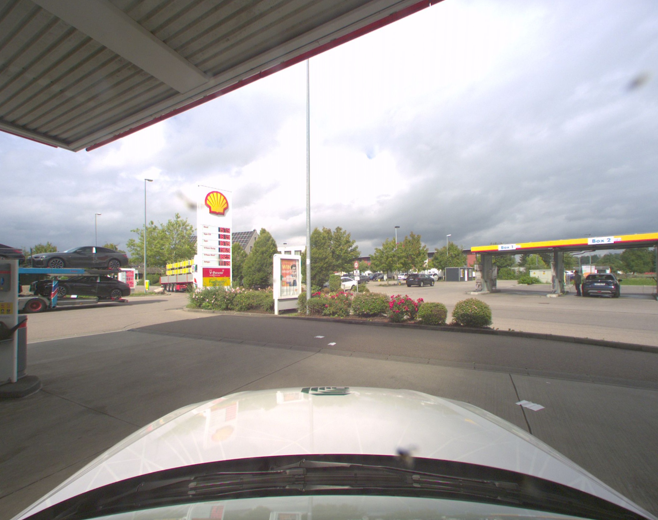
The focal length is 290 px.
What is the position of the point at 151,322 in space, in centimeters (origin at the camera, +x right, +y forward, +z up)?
(-696, 1123, -240)

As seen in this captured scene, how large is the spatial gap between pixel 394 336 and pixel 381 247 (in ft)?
108

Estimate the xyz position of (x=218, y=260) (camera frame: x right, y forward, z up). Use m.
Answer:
(-6.70, 17.64, -0.05)

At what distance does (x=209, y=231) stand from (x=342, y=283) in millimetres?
12110

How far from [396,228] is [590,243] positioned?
24671mm

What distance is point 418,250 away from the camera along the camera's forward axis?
4229cm

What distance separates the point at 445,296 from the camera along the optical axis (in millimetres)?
21862

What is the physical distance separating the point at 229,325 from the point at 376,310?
16.7 ft

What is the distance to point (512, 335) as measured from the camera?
295 inches

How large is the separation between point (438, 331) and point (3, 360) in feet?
28.7

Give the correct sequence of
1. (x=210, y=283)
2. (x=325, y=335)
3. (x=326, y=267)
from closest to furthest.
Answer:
(x=325, y=335) < (x=210, y=283) < (x=326, y=267)

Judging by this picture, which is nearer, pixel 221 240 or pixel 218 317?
pixel 218 317

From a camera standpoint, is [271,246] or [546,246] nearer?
[546,246]

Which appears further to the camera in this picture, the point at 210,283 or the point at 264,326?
the point at 210,283

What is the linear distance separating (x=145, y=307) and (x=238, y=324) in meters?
11.3

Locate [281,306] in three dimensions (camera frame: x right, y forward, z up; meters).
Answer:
(-2.17, 13.21, -2.09)

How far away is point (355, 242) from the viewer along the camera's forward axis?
3166 cm

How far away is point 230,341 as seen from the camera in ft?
24.3

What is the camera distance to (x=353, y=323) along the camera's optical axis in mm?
9941

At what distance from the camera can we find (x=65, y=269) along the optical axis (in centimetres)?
1575

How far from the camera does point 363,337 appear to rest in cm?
731

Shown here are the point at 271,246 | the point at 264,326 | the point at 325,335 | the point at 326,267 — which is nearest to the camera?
the point at 325,335

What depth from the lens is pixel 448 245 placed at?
184 ft
